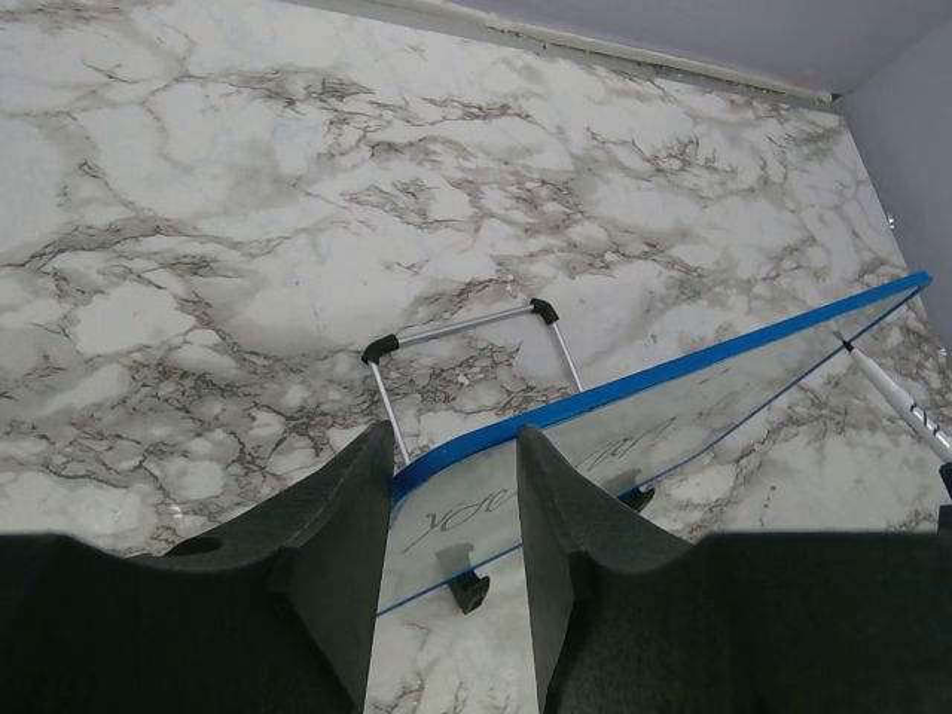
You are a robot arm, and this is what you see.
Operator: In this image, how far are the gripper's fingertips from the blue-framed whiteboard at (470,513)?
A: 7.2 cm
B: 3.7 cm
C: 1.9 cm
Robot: A
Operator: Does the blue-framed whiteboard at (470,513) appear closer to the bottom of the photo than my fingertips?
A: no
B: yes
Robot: B
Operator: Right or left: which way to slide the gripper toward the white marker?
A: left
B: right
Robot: B
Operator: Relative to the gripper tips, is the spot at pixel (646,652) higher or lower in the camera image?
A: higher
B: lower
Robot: B
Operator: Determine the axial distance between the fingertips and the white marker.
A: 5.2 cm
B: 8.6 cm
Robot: B
